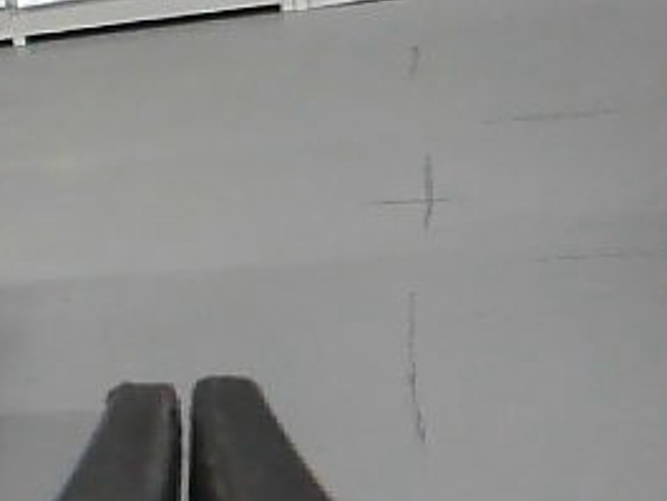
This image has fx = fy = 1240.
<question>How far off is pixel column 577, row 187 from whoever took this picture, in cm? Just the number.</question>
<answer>248.0</answer>
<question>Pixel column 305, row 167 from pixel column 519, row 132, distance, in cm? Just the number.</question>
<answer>46.8</answer>
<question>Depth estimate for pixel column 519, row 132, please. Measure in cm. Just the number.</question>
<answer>276.5</answer>
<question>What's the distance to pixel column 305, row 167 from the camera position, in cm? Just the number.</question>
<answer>273.7</answer>
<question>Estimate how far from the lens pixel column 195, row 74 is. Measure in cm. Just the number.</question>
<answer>346.4</answer>
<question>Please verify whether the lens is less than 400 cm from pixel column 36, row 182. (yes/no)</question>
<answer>Yes</answer>
